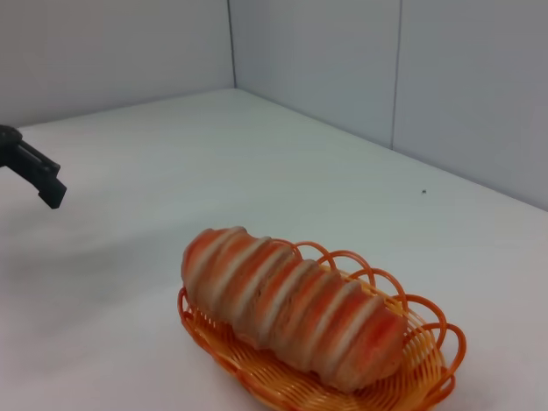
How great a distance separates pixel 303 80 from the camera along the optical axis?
0.787m

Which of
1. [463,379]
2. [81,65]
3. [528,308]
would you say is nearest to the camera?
[463,379]

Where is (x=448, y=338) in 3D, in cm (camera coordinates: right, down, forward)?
(11.2, 8.6, 34.3)

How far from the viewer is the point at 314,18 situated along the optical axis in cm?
72.1

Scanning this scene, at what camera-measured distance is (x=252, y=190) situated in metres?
0.573

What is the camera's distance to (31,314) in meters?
0.396

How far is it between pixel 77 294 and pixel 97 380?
10.3 centimetres

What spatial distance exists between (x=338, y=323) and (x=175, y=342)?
0.425 ft

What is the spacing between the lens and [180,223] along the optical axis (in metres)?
0.515

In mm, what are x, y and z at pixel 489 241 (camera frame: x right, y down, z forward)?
(183, 31, 452)

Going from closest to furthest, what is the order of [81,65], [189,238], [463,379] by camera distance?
[463,379], [189,238], [81,65]

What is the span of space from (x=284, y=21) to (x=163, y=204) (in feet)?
1.250

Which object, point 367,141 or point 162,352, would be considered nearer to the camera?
point 162,352

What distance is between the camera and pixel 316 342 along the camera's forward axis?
0.279m

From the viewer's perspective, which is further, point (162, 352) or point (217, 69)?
point (217, 69)

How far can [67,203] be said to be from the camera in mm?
570

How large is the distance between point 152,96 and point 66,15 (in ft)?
0.597

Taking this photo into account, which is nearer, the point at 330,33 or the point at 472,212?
the point at 472,212

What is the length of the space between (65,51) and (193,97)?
21.8cm

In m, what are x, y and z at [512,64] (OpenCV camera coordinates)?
(0.216, -0.128, 0.484)

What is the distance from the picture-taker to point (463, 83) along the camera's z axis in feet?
1.762

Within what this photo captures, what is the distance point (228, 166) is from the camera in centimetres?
64.1

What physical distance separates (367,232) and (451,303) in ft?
0.381
